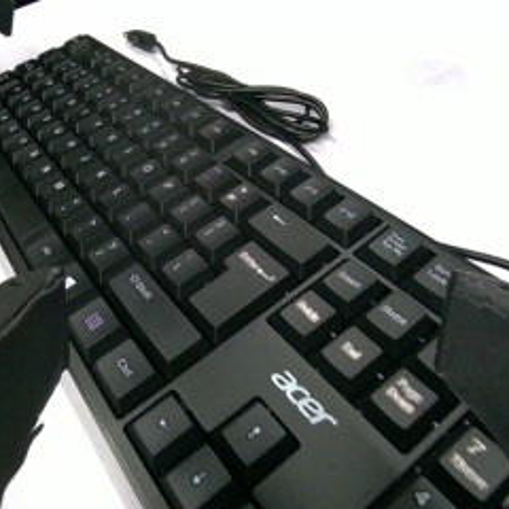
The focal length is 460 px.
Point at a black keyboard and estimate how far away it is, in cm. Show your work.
Location: (257, 291)
Endpoints: (82, 390), (397, 220)
Apparent span = sqrt((397 - 82)**2 + (390 - 220)**2) = 358 px
Actual span ~ 12.7 cm
Distance = focal length * actual span / apparent span = 460 * 12.7 / 358 = 16.3 cm
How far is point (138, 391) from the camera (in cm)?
14.6
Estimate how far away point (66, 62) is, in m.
0.319
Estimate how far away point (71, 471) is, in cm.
14.6
